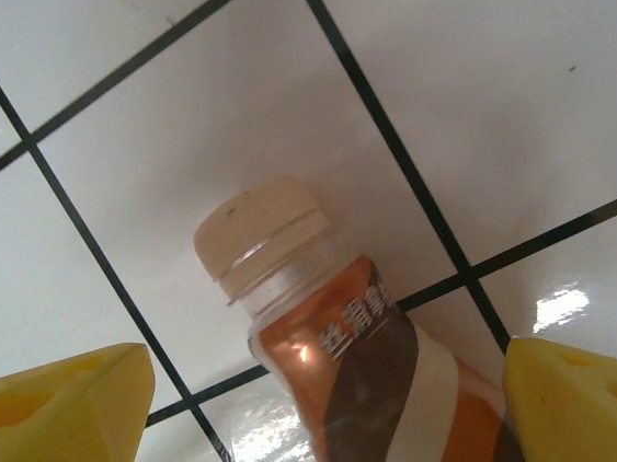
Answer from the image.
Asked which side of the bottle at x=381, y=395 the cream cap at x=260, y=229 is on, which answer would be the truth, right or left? left
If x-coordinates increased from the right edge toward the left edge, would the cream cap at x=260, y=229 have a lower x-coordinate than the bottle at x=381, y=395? no
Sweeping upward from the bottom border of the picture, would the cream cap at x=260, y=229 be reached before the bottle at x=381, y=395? no
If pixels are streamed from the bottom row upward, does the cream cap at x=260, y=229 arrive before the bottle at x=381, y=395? no
